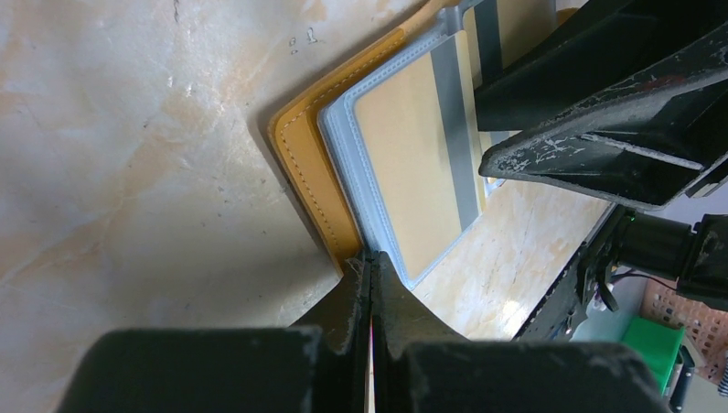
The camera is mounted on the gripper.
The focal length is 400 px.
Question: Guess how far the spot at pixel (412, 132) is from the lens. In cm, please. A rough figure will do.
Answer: Depth: 14 centimetres.

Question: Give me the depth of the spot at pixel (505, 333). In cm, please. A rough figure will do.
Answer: Depth: 30 centimetres.

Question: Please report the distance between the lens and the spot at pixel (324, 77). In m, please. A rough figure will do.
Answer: The camera is 0.12 metres from the spot at pixel (324, 77).

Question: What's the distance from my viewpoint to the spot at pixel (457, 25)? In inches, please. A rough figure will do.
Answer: I'd say 6 inches.

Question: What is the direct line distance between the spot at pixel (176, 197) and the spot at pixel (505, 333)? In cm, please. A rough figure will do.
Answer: They're about 27 centimetres apart.

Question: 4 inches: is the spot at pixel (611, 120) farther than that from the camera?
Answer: Yes.

